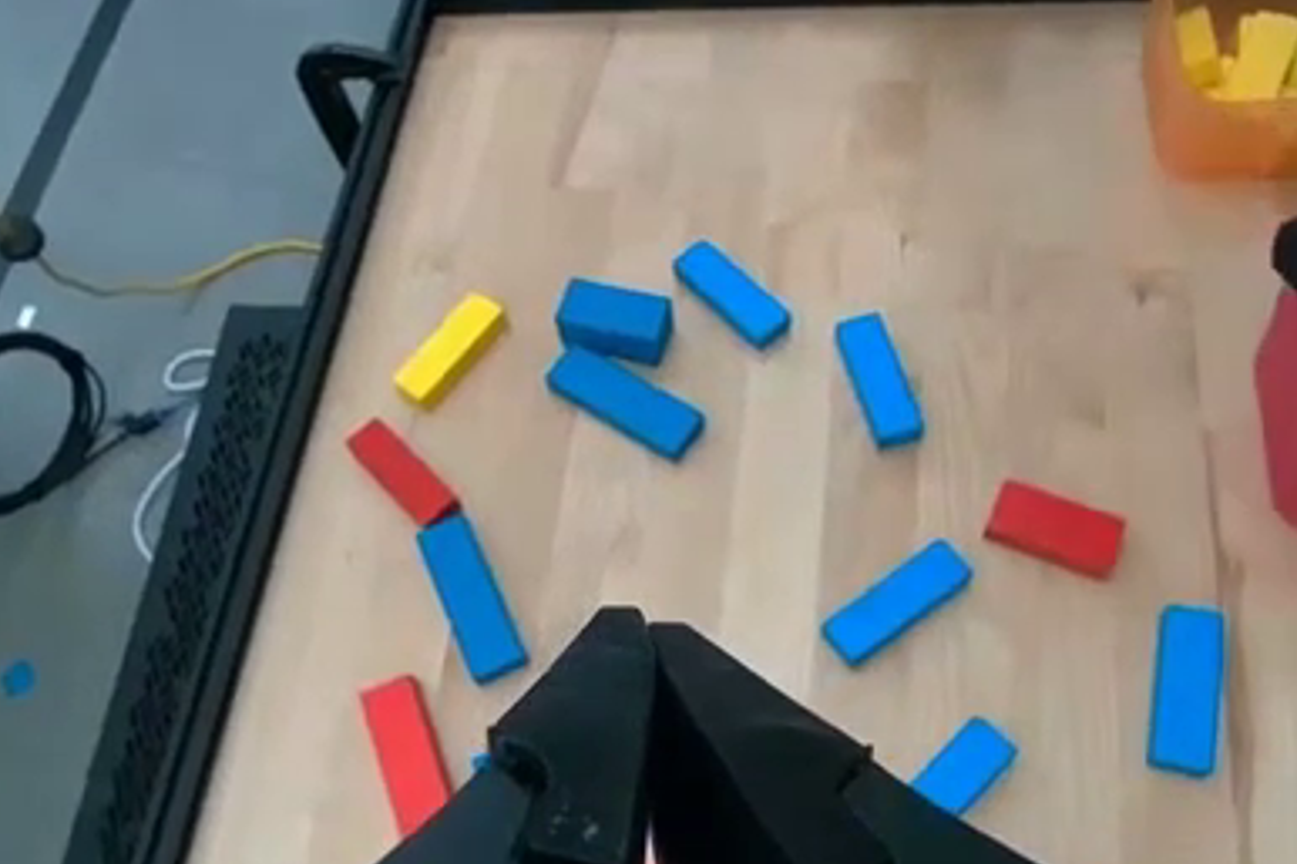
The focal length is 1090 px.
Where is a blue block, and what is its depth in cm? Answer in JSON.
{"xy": [922, 586], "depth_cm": 53.3}
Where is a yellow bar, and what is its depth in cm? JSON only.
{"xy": [472, 324], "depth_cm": 64.7}
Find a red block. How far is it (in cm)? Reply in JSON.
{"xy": [1063, 532], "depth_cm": 53.2}
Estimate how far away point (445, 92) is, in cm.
75.3
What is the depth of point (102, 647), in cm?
155.8
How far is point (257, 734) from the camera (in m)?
0.57
